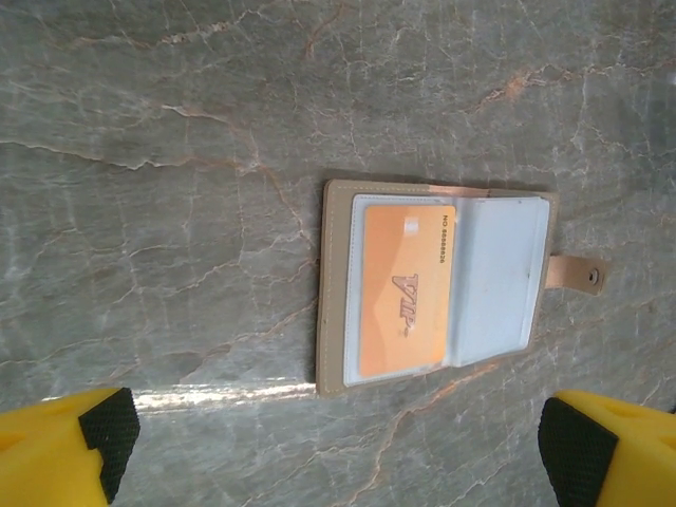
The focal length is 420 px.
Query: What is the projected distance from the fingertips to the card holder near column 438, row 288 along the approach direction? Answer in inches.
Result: approximately 4.8 inches
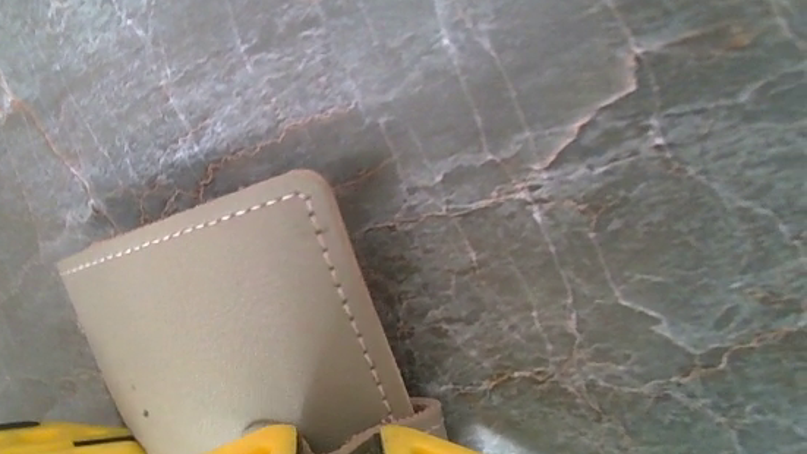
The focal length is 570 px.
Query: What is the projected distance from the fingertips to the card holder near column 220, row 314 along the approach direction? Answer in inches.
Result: approximately 0.6 inches
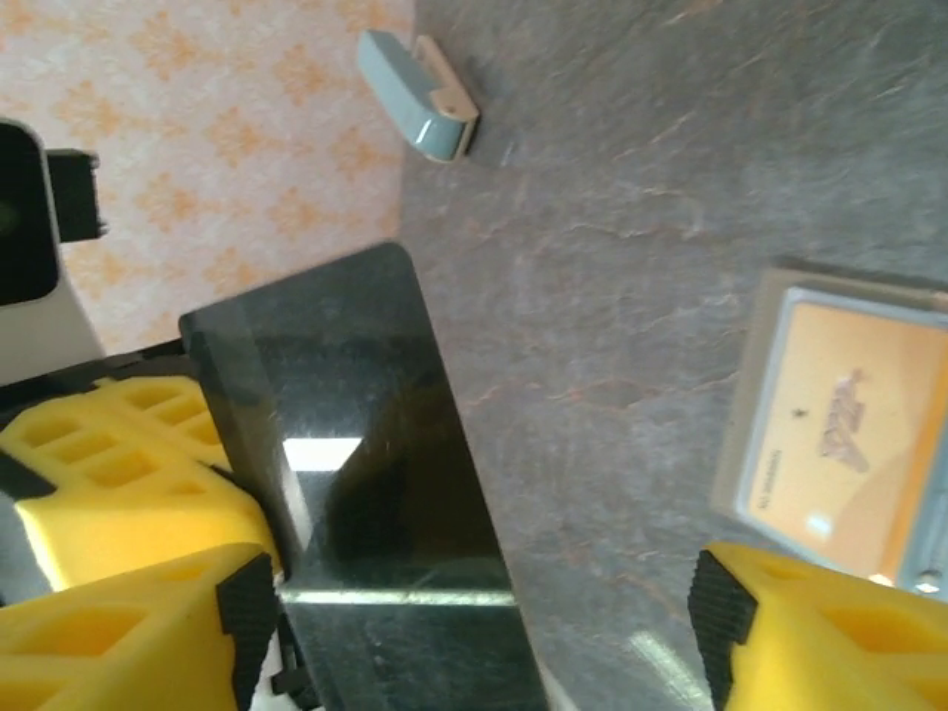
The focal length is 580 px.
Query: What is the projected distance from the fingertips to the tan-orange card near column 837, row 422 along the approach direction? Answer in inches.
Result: approximately 3.8 inches
